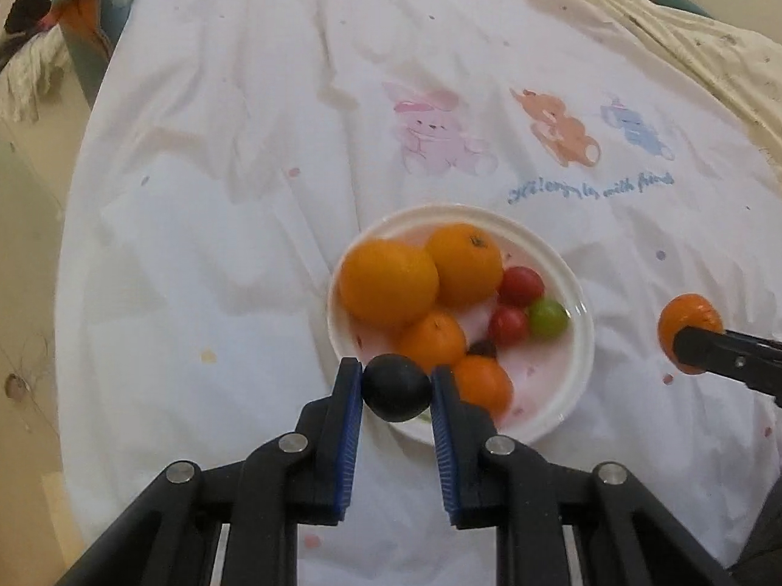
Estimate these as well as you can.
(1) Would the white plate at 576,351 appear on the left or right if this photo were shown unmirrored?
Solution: right
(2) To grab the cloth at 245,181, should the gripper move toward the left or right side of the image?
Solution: left
